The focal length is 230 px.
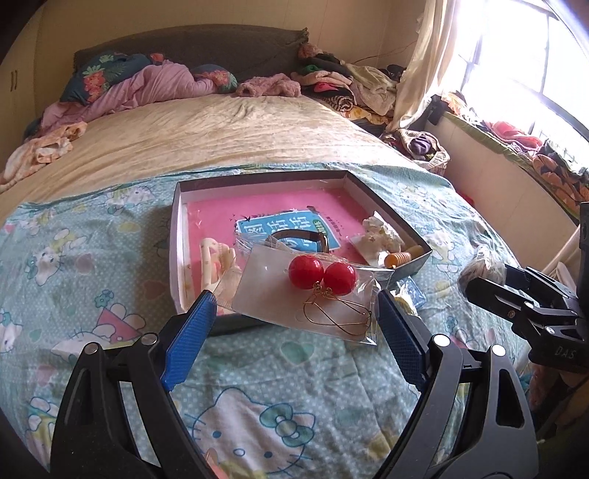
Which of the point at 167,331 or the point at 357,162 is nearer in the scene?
the point at 167,331

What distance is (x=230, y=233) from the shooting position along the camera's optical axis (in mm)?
281

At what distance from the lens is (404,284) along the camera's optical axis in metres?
0.234

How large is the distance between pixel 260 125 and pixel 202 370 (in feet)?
2.324

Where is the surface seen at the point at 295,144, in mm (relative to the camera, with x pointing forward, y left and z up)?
(592, -4, 250)

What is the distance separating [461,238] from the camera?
1.163ft

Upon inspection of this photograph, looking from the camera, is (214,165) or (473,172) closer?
(214,165)

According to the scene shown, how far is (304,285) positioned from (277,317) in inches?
0.75

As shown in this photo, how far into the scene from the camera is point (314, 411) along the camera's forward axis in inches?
5.70

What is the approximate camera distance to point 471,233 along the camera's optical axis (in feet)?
1.254

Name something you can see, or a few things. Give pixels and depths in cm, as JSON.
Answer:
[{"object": "cartoon-cat quilt", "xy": [257, 372], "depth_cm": 16.1}]

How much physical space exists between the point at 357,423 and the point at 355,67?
2196mm

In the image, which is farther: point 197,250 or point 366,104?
point 366,104

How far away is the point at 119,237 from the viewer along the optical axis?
0.235 metres

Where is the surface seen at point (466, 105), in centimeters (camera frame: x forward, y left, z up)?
(132.9, -153.4, 114.7)

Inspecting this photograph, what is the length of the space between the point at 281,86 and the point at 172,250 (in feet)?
4.455

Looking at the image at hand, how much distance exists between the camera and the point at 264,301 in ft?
0.329

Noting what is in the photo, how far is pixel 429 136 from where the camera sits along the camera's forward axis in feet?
4.541
